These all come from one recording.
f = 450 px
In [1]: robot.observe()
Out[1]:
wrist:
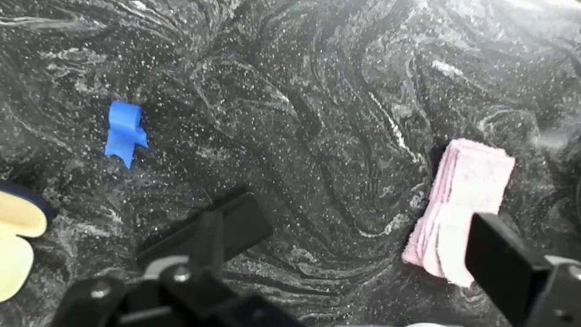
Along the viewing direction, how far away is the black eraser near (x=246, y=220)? About 17.3 in.
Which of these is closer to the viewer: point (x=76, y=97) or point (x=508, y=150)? Point (x=76, y=97).
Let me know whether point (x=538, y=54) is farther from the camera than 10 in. Yes.
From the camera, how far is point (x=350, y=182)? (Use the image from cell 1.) About 18.3 in.
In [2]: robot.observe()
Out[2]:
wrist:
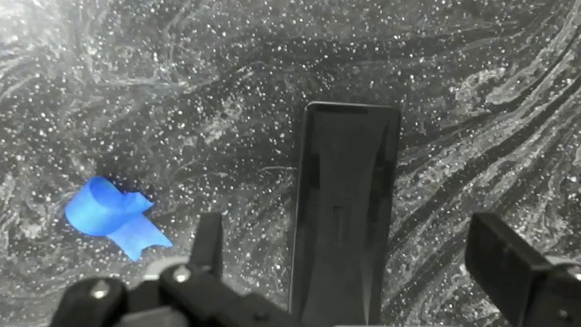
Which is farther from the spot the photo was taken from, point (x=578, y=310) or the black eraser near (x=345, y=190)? The black eraser near (x=345, y=190).
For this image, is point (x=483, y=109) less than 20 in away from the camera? Yes.
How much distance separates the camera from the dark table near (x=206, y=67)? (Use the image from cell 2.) About 9.6 in.
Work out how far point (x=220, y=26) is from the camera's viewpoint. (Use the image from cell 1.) About 16.3 in.
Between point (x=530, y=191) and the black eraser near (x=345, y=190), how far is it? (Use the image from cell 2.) About 4.0 in.
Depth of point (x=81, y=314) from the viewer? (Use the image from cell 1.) About 3.7 in.
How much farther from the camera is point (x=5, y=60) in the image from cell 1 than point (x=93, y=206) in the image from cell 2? 5.8 in.
